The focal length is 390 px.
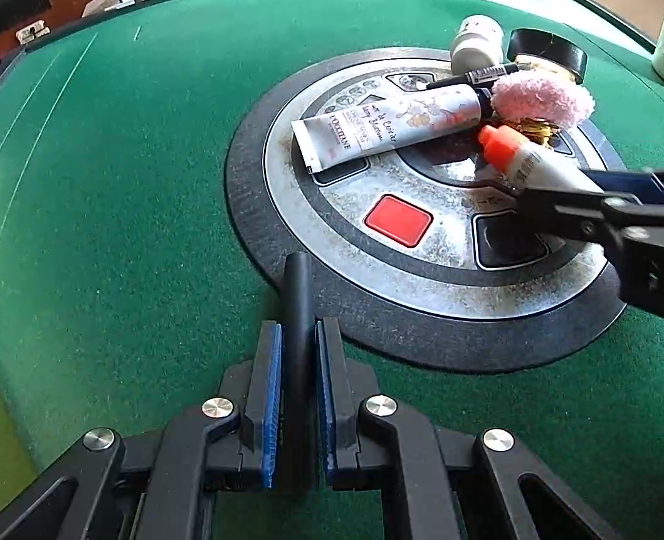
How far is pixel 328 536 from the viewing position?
0.326ft

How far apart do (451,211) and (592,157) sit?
0.375ft

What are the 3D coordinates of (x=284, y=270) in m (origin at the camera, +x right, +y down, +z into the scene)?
(-0.018, 0.000, 0.144)

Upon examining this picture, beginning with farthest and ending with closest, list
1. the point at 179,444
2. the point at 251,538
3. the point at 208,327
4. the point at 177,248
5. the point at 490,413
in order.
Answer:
1. the point at 177,248
2. the point at 208,327
3. the point at 490,413
4. the point at 251,538
5. the point at 179,444

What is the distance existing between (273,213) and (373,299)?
60mm

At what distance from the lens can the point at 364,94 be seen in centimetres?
21.7

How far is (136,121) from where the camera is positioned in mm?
216

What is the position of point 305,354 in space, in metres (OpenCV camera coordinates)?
(-0.008, 0.027, 0.121)

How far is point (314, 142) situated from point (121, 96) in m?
0.173

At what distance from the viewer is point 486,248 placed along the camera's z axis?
154 mm

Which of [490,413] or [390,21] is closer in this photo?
[490,413]

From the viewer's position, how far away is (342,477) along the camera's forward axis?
0.072m

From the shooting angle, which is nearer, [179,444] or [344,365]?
[179,444]

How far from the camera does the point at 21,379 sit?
0.122 metres

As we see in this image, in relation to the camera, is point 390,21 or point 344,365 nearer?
point 344,365

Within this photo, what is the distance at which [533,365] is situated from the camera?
0.126m

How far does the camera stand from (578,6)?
36.3cm

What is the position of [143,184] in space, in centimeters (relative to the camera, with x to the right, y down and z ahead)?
(-9.9, -4.4, 18.2)

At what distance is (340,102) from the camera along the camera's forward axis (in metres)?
0.213

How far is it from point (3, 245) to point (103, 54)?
0.815 feet

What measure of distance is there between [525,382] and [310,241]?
0.336ft

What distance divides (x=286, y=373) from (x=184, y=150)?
14.2cm

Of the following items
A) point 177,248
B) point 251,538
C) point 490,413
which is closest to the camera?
point 251,538
